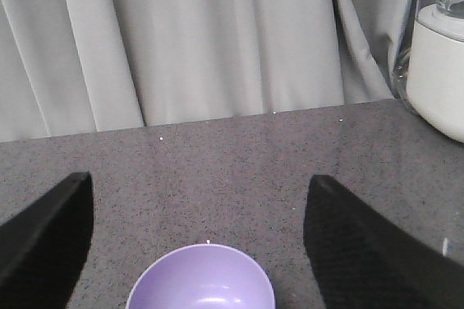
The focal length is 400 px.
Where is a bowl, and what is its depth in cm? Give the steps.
Pixel: (198, 278)
Edges: (140, 277), (267, 277)
Span in pixels = 267 − 140 = 127 px
Real span ≈ 12.1 cm
Depth = focal length × real span ÷ span in pixels = 400 × 12.1 ÷ 127 = 38.1 cm
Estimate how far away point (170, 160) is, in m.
0.663
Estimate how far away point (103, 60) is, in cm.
71.3
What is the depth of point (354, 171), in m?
0.576
